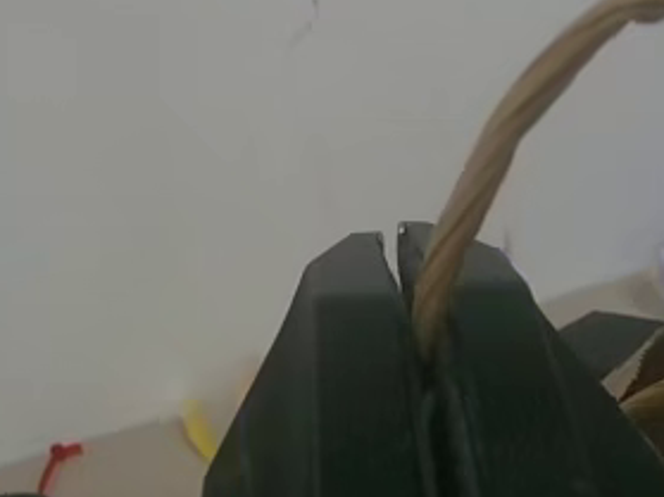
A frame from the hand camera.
The depth gap between point (441, 296) and the farther point (98, 455) is 19.5 inches.
Looking through the camera, point (605, 429) is about 2.6 inches away.
The distance between the lens and point (646, 307) is 26.5 inches.
